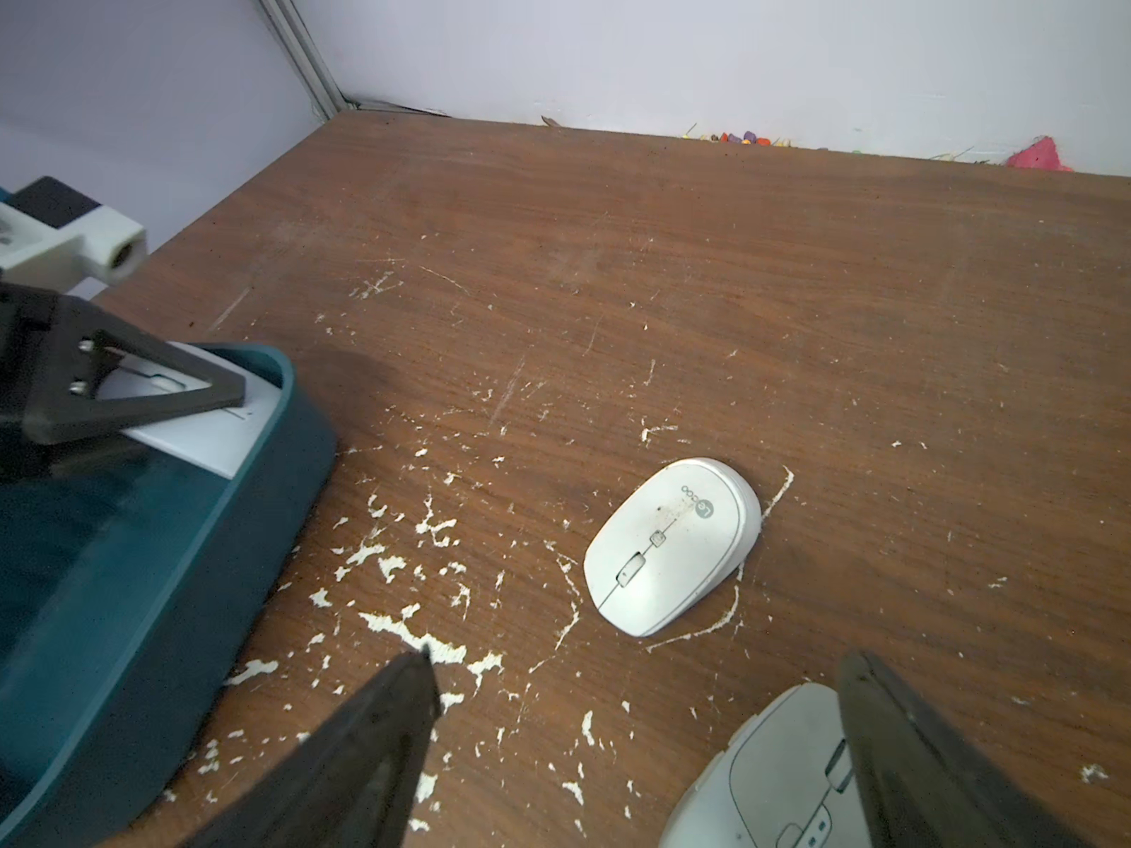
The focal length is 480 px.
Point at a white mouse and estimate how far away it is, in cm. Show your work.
Pixel: (669, 546)
Edge pixels: (596, 607), (744, 479)
Size in pixels = √((744 - 596)² + (607 - 479)²) = 196 px
True size ≈ 9.6 cm
Distance = focal length · true size / size in pixels = 480 · 9.6 / 196 = 23.5 cm
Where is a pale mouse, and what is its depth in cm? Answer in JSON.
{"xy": [203, 434], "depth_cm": 25.2}
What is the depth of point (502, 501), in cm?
29.0
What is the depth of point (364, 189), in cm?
52.5
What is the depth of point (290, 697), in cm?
24.2
